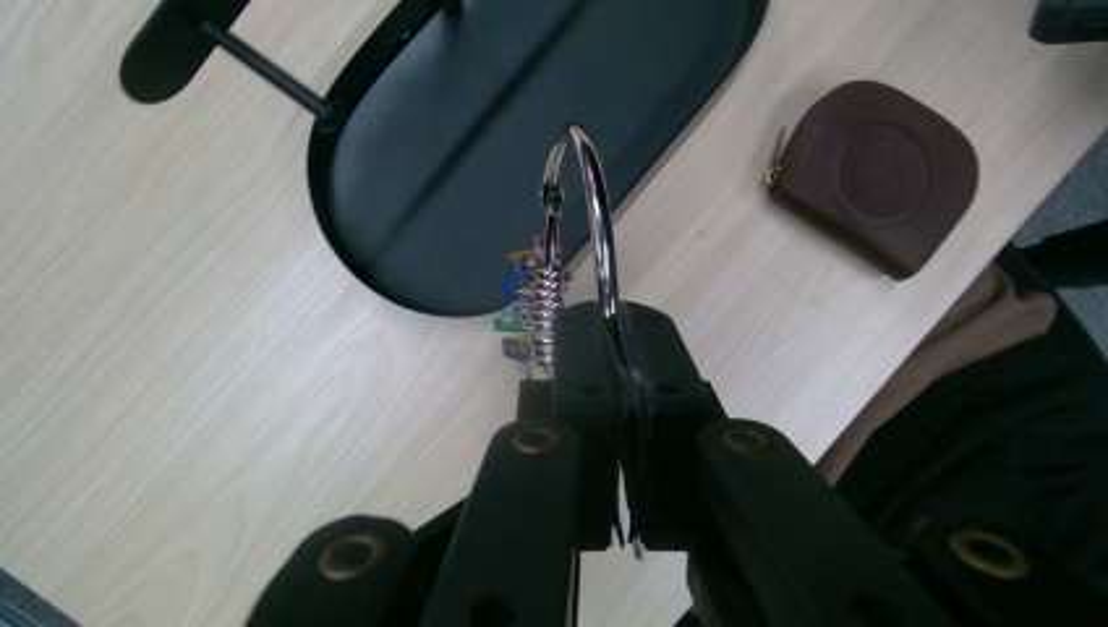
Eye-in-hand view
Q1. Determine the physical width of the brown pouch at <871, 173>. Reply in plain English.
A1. Looks like 10 centimeters.

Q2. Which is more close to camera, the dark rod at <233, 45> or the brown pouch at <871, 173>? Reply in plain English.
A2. Should be the dark rod.

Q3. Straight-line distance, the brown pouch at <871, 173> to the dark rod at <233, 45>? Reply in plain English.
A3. Roughly 31 centimeters.

